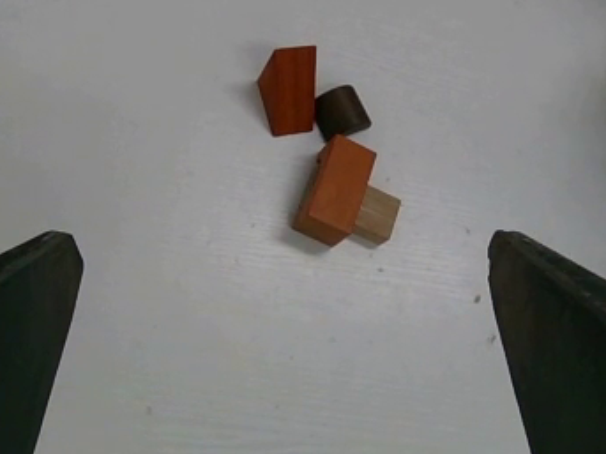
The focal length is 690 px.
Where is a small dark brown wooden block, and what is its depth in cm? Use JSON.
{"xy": [288, 78], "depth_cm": 42.7}
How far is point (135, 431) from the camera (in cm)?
35.6
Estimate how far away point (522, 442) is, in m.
0.425
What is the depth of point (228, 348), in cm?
38.6
